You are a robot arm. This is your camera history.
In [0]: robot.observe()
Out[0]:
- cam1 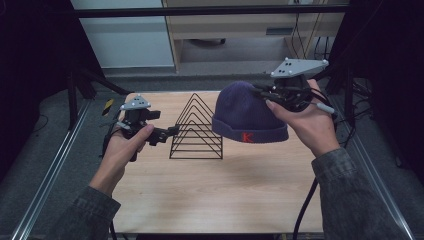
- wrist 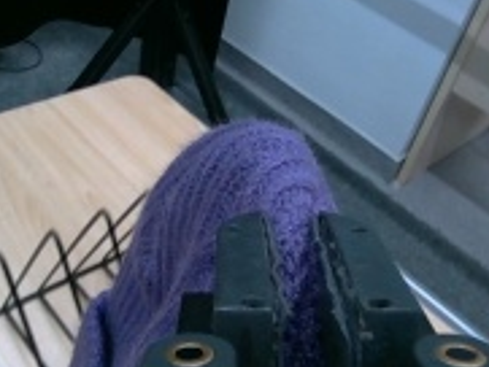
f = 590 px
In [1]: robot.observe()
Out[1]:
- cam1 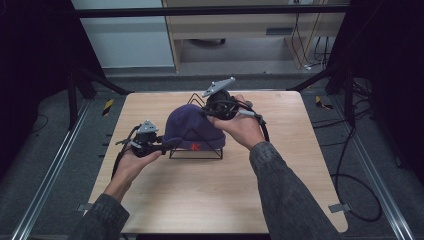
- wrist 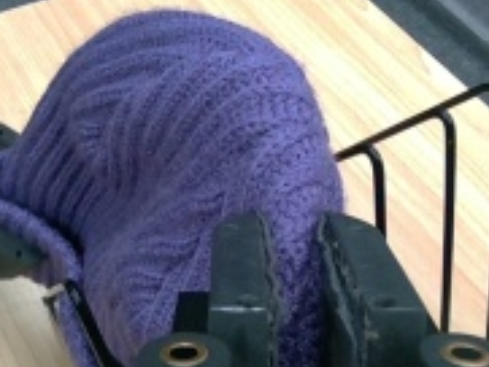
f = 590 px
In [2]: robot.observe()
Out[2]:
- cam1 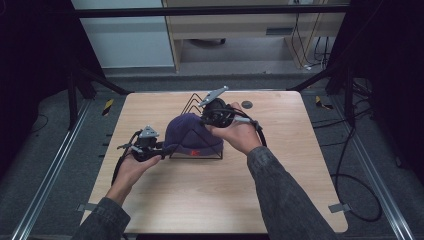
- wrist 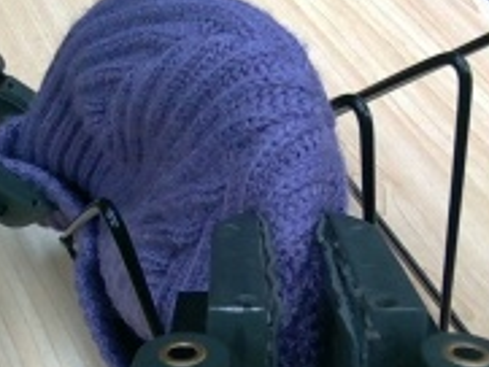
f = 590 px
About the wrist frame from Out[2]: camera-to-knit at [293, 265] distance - 0.10 meters
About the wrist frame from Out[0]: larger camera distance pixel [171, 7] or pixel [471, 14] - pixel [171, 7]
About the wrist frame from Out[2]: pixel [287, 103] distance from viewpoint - 0.13 meters
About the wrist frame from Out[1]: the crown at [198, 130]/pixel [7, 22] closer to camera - the crown at [198, 130]
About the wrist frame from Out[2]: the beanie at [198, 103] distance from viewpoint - 0.14 meters
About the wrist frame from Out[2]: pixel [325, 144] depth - 0.13 meters
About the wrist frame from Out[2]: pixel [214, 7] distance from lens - 0.16 meters
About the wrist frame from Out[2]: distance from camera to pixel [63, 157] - 0.21 meters
